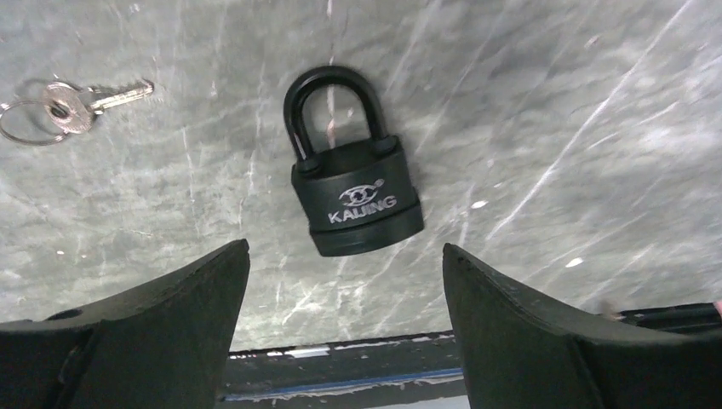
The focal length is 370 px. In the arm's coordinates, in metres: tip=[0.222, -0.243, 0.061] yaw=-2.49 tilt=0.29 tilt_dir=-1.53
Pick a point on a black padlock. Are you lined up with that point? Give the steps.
Black padlock: at (349, 179)
Where the gripper would land: (338, 214)
Gap right in the picture ≈ 0.006 m
Gap up in the picture ≈ 0.017 m
Picture right, in the arm's axes = (cos(yaw), sin(yaw)) = (cos(-2.49), sin(-2.49)) = (-0.795, -0.606)
Picture up, in the arm's axes = (-sin(yaw), cos(yaw)) = (0.606, -0.795)
Move = gap right × picture right + gap up × picture up = 0.006 × (-0.795, -0.606) + 0.017 × (0.606, -0.795) = (0.006, -0.017) m
New position = tip + move = (0.222, -0.243) + (0.006, -0.017) = (0.228, -0.260) m
Length of the move = √(0.006² + (-0.017)²) = 0.018 m
Lined up (within 0.02 m)? 0.018 < 0.02, so yes
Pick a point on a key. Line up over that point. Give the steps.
Key: at (73, 114)
Where the gripper would land: (338, 214)
Gap right in the picture ≈ -0.105 m
Gap up in the picture ≈ 0.042 m
Picture right, in the arm's axes = (cos(yaw), sin(yaw)) = (cos(-2.49), sin(-2.49)) = (-0.795, -0.606)
Picture up, in the arm's axes = (-sin(yaw), cos(yaw)) = (0.606, -0.795)
Move = gap right × picture right + gap up × picture up = -0.105 × (-0.795, -0.606) + 0.042 × (0.606, -0.795) = (0.109, 0.030) m
New position = tip + move = (0.222, -0.243) + (0.109, 0.030) = (0.331, -0.213) m
Length of the move = √(0.109² + 0.030²) = 0.113 m
Lined up already (within 0.02 m)? 0.113 ≥ 0.02, so no
